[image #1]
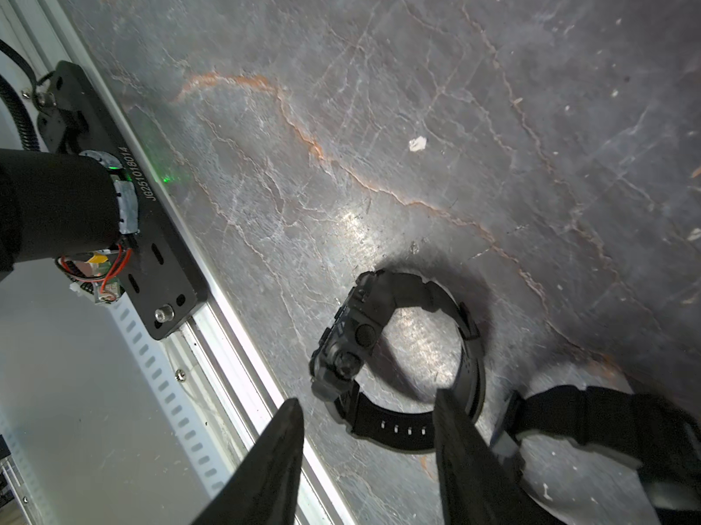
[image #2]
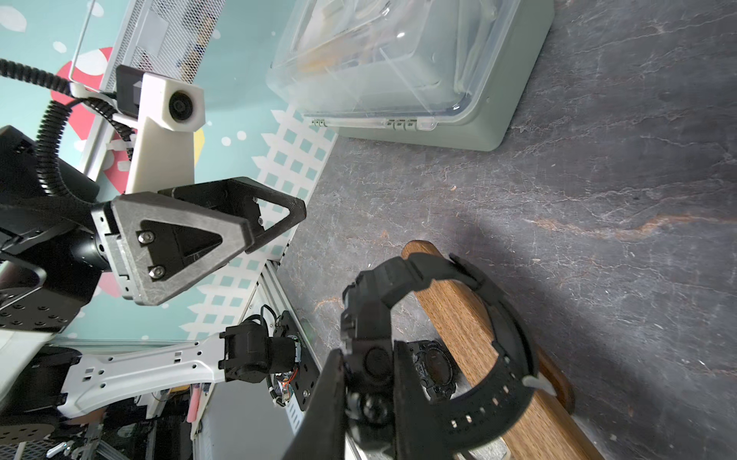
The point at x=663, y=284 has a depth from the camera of 215 mm.
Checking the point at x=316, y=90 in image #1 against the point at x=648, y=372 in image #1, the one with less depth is the point at x=648, y=372 in image #1.
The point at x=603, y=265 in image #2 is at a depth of 244 mm.
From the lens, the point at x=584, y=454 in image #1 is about 129 mm away.
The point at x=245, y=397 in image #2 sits 652 mm from the camera.
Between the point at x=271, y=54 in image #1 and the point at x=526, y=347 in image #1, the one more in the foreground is the point at x=526, y=347 in image #1.
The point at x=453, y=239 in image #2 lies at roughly 363 mm from the camera.
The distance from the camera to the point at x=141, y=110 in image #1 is 208 mm.
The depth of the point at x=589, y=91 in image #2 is 291 mm.
